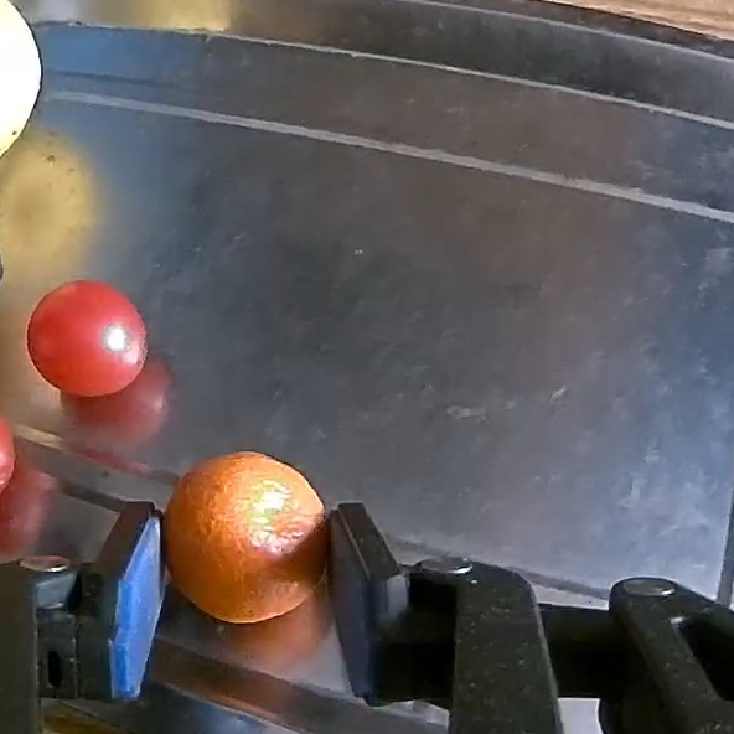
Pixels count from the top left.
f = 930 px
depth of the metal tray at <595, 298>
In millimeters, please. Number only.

200

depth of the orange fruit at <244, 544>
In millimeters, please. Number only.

135

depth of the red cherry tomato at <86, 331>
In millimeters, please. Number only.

192

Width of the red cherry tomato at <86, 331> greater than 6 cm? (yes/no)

no

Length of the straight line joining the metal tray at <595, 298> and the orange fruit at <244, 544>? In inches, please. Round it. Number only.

4

